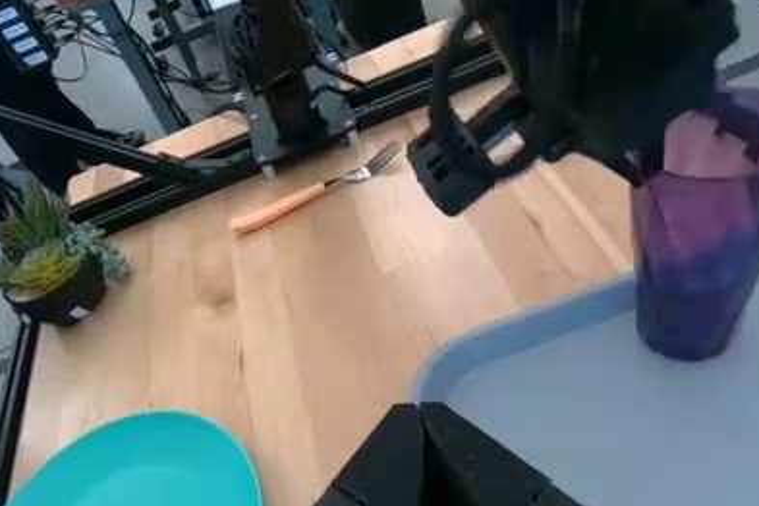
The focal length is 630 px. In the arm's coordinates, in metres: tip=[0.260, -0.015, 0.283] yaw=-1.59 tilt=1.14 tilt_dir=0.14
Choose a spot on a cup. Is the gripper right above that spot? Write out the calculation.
Cup: pixel (709, 224)
Where the gripper would land: below the picture
Error right in the picture ≈ 0.131 m
Error up in the picture ≈ 0.204 m
Picture right, in the arm's axes = (cos(yaw), sin(yaw)) = (cos(-1.59), sin(-1.59)) = (-0.019, -1.000)
Picture up, in the arm's axes = (-sin(yaw), cos(yaw)) = (1.000, -0.019)
Move = error right × picture right + error up × picture up = 0.131 × (-0.019, -1.000) + 0.204 × (1.000, -0.019) = (0.202, -0.135) m
New position = tip + move = (0.260, -0.015) + (0.202, -0.135) = (0.462, -0.150) m
Distance to move = √(0.202² + (-0.135)²) = 0.243 m
Lined up (within 0.02 m)? 0.243 ≥ 0.02, so no
